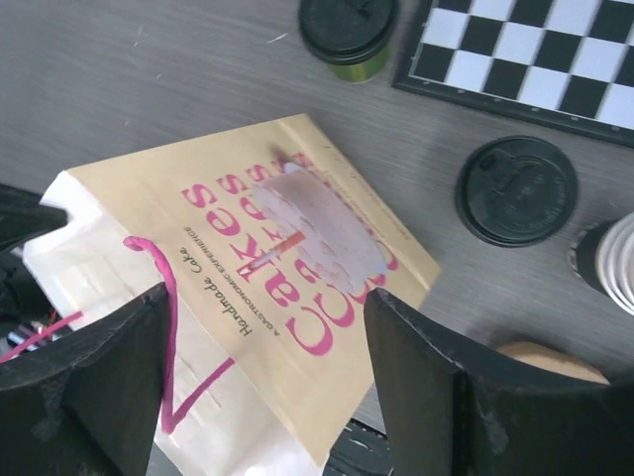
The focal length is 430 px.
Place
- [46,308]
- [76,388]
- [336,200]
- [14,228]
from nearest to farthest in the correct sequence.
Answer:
[76,388] < [14,228] < [336,200] < [46,308]

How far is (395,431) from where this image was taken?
0.114m

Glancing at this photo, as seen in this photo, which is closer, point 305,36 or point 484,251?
point 305,36

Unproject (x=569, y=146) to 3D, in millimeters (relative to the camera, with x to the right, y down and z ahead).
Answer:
(251, -92, 453)

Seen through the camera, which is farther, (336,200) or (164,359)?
(336,200)

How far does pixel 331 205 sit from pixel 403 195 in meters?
0.151

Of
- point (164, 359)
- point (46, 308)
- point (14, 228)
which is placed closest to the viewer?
point (164, 359)

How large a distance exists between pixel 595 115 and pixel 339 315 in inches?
13.18

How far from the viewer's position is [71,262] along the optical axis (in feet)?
0.943

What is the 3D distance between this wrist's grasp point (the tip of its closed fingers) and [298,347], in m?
0.103

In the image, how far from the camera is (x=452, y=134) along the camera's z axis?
1.548 feet

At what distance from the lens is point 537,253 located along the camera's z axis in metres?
0.459

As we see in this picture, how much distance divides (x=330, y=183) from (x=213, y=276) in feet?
0.594

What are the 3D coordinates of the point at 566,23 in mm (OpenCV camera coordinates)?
(236, -205, 431)

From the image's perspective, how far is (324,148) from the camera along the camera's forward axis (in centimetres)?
43.6

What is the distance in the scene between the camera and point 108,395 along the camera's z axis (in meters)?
0.087

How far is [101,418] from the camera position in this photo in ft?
0.274

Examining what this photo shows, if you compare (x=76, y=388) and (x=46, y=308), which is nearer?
(x=76, y=388)

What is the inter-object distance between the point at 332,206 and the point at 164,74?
32.6 centimetres

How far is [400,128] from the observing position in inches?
18.94

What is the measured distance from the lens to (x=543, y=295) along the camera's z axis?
459 millimetres

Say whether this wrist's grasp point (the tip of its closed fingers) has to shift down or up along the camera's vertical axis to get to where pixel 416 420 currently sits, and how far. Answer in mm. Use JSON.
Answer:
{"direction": "down", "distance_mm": 22}

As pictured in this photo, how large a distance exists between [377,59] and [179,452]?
1.246 feet

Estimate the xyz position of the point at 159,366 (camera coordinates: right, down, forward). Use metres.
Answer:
(-0.048, 0.039, 0.126)

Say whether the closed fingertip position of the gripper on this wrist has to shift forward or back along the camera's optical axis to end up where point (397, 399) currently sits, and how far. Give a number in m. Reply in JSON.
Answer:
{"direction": "back", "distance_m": 0.036}

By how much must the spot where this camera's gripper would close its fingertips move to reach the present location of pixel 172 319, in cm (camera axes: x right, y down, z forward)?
(-3.3, 0.8, -0.3)

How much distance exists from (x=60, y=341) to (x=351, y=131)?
17.18 inches
